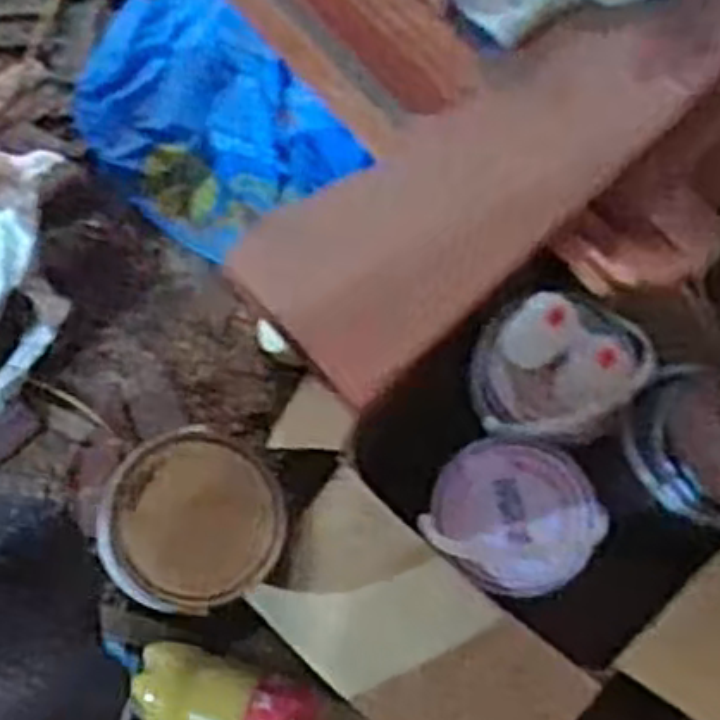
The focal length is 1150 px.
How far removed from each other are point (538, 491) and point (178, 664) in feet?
1.374

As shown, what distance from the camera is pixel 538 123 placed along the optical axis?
0.673m

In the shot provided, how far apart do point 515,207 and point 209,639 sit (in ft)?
2.370

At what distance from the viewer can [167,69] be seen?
1377mm

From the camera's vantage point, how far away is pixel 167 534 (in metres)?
1.102

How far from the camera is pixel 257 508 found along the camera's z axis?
45.33 inches

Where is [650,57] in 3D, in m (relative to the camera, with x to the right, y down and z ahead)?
(0.164, -0.170, 0.706)

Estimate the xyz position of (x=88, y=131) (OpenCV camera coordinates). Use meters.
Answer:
(-0.326, -0.270, 1.393)

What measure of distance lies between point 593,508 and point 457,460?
0.139 meters

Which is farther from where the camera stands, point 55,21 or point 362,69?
point 55,21

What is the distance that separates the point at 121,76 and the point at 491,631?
0.771 meters

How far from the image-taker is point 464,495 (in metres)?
1.146

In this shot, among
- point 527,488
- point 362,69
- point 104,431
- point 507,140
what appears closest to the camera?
point 507,140

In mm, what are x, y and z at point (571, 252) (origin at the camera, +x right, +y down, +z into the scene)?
(134, -67, 773)

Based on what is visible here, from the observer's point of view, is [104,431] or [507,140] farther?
[104,431]

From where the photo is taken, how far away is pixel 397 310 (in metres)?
0.647

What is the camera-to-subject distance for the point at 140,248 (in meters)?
1.387

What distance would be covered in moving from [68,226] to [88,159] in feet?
0.273

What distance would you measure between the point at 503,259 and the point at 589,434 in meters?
0.512

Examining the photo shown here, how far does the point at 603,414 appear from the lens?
113.0 cm

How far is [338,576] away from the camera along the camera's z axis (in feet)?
3.683

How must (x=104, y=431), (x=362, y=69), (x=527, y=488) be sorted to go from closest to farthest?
(x=362, y=69) → (x=527, y=488) → (x=104, y=431)
